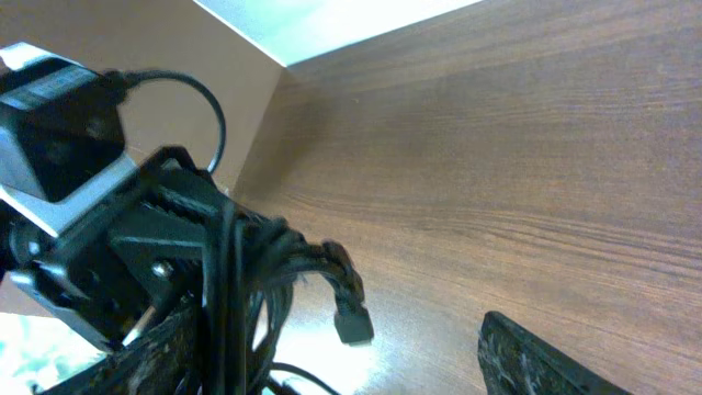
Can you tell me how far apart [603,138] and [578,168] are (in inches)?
1.67

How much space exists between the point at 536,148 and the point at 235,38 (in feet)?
2.860

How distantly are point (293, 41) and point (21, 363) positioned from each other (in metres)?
2.222

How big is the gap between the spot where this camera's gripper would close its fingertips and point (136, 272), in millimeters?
117

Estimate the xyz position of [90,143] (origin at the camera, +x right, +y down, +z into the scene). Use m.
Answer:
(-0.110, -0.023, 0.151)

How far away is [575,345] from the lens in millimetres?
353

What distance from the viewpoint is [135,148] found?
33.98 inches

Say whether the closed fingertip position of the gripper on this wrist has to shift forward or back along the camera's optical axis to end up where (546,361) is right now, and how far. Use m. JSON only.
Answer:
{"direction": "back", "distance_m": 0.029}

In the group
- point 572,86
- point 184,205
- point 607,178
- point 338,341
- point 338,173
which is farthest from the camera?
point 338,173

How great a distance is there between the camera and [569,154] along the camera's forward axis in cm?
42.5

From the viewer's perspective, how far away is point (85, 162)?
0.152m

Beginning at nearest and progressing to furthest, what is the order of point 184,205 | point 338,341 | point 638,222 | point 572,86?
point 184,205, point 638,222, point 572,86, point 338,341

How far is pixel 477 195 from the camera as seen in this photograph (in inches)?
19.22

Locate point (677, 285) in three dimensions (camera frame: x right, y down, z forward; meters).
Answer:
(0.298, 0.081, 0.319)

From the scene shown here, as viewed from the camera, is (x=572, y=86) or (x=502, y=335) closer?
(x=502, y=335)

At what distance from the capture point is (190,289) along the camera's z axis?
171 millimetres

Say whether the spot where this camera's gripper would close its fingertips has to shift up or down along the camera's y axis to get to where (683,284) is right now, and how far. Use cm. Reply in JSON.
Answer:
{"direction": "down", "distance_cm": 4.4}

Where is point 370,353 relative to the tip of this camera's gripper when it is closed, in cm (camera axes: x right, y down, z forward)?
(3.2, 19.1, 41.6)

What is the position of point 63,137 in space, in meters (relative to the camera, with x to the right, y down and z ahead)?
(-0.111, -0.023, 0.138)

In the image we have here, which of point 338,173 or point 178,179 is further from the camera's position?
point 338,173

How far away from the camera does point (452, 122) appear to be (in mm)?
566

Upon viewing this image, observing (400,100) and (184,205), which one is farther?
(400,100)

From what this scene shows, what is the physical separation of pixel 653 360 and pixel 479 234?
0.205 metres

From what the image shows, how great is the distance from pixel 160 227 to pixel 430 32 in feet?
2.190

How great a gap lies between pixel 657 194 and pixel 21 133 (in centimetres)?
48.3

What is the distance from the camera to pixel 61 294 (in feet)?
0.488

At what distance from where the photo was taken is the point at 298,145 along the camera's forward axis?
86.1 centimetres
